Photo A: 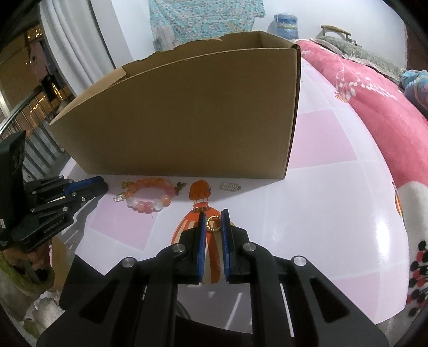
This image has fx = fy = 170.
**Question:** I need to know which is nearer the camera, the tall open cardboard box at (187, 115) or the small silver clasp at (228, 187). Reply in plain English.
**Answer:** It looks like the tall open cardboard box is nearer.

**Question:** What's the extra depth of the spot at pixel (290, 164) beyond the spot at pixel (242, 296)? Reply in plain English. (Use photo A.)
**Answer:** by 5 cm

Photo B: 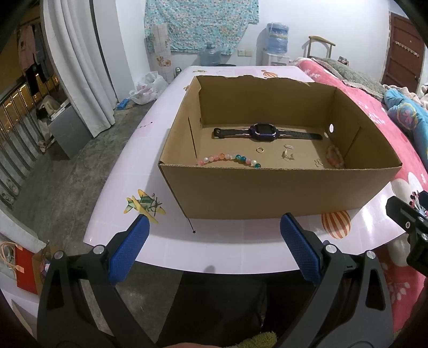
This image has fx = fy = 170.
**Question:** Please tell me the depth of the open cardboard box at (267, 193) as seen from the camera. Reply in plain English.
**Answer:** About 16 cm.

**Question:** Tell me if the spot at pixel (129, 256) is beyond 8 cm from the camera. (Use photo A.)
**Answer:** Yes.

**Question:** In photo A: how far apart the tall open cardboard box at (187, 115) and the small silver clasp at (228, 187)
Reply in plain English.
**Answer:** I'd say 7 cm.

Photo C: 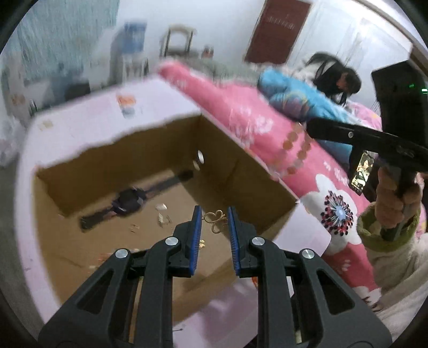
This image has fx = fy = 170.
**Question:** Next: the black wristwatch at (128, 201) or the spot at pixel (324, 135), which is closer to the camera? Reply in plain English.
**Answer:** I'd say the spot at pixel (324, 135).

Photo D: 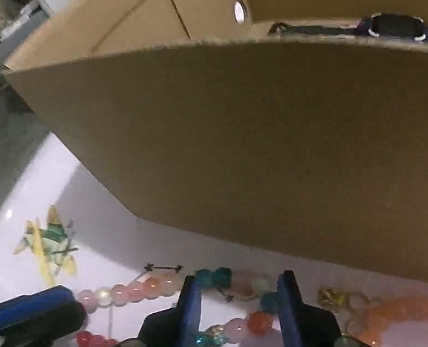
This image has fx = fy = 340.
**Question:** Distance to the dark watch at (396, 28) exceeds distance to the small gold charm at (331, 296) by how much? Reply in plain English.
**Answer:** 7 cm.

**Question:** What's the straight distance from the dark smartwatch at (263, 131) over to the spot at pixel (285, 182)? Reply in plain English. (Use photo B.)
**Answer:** Roughly 19 cm.

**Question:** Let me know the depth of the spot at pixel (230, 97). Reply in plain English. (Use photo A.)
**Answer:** The spot at pixel (230, 97) sits about 8 cm away.

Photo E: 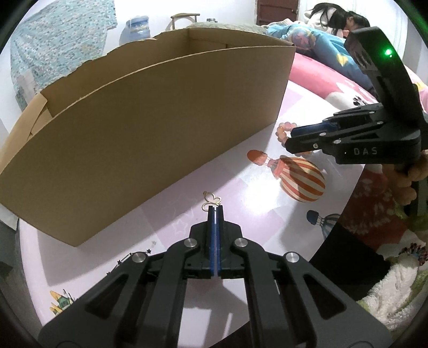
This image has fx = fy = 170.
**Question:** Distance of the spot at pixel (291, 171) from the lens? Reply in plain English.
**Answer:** About 17 cm.

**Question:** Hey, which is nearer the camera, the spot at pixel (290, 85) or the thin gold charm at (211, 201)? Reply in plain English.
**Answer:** Pretty sure it's the thin gold charm at (211, 201).

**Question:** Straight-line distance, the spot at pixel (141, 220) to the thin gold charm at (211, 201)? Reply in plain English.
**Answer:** That's roughly 7 cm.

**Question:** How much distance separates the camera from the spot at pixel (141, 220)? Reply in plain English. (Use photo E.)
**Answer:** Roughly 13 cm.

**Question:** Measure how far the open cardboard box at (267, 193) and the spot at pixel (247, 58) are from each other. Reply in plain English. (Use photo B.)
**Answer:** Roughly 211 cm in a straight line.

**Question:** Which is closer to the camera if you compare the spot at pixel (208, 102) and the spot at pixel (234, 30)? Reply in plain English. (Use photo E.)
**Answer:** The closer one is the spot at pixel (208, 102).

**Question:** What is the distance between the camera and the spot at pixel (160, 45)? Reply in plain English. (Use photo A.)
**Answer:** Close to 142 cm.

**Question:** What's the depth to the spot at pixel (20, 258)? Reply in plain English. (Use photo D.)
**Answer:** I'd estimate 22 cm.

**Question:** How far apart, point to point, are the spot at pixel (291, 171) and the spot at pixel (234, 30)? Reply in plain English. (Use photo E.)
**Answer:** About 19 cm apart.

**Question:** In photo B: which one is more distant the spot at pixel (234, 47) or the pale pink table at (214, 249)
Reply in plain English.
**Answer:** The spot at pixel (234, 47) is more distant.

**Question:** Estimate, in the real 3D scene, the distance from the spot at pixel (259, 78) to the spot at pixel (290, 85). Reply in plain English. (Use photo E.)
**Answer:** 20 cm or so.

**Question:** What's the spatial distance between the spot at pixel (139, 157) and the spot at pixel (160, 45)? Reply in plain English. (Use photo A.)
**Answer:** Roughly 209 cm in a straight line.

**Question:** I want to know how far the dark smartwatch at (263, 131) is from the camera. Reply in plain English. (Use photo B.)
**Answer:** 31 cm, roughly.

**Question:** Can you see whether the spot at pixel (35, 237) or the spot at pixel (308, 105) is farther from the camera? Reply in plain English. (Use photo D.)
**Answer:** the spot at pixel (35, 237)

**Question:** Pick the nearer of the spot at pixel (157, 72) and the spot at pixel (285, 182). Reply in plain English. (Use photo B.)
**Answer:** That's the spot at pixel (285, 182).

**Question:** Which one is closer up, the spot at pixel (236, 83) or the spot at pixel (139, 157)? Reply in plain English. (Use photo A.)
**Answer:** That's the spot at pixel (236, 83).

